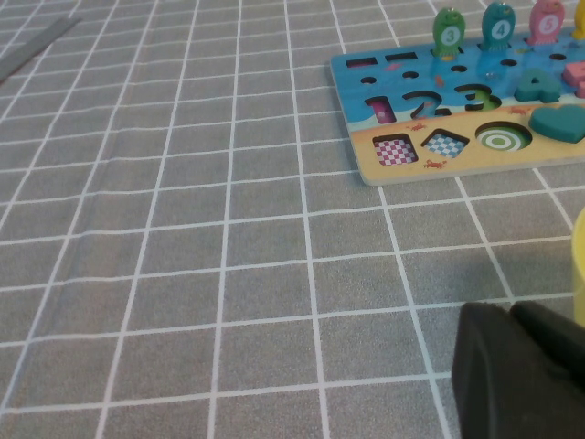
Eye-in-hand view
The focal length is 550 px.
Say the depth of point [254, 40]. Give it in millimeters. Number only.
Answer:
522
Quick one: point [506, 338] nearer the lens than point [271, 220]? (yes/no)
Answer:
yes
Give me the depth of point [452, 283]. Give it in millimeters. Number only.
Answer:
278
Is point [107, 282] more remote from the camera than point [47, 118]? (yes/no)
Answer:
no
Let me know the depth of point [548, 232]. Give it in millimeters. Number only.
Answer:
299
